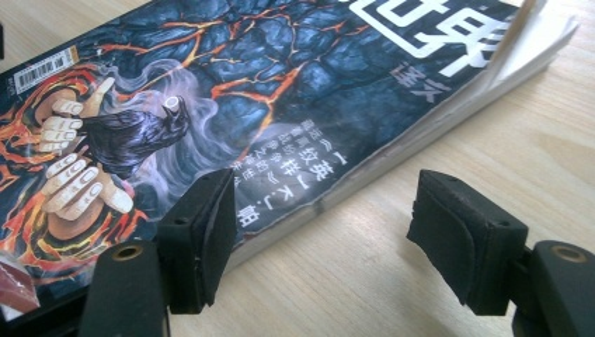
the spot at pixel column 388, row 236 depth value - 115 mm.
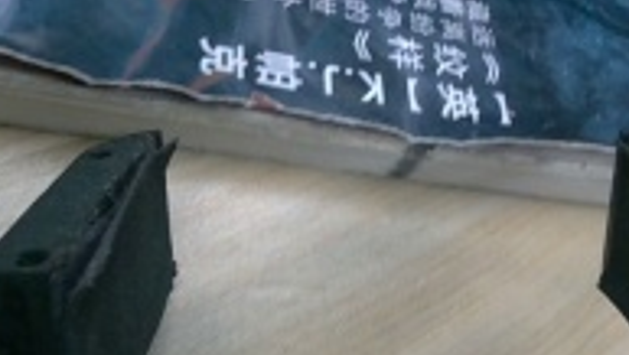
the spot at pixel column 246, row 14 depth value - 125 mm.
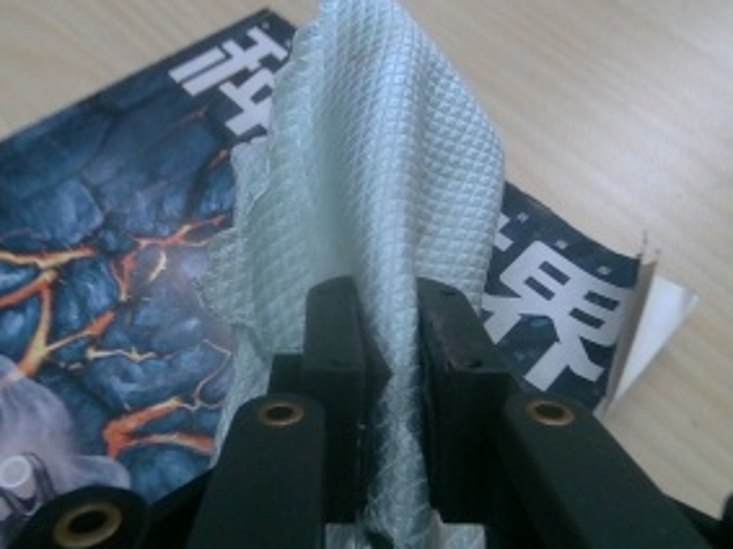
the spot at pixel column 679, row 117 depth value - 237 mm.
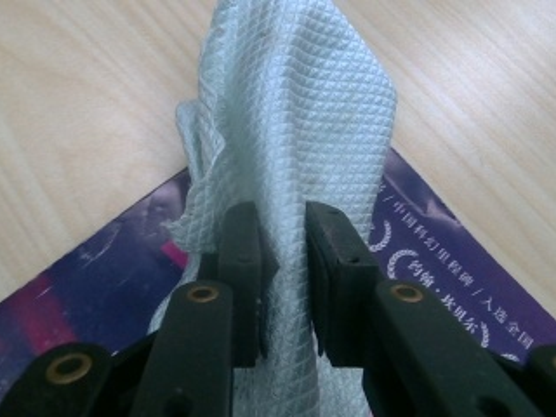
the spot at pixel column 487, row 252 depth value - 135 mm.
